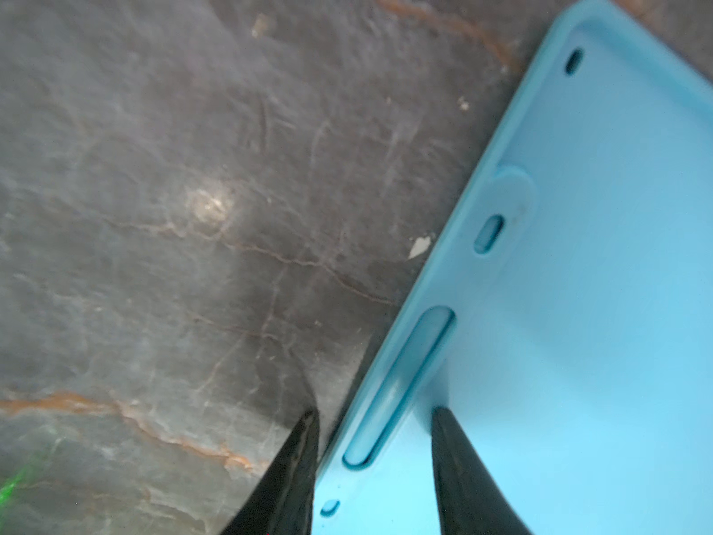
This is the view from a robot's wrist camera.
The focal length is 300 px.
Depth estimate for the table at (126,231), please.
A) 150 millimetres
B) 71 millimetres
B)
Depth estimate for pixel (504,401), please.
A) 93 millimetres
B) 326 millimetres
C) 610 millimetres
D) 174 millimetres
A)
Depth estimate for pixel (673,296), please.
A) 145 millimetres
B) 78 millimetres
B)
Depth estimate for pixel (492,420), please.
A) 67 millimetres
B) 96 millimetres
B)
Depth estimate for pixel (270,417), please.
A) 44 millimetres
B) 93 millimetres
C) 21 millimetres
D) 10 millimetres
B)
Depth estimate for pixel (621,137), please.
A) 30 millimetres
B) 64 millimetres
B)
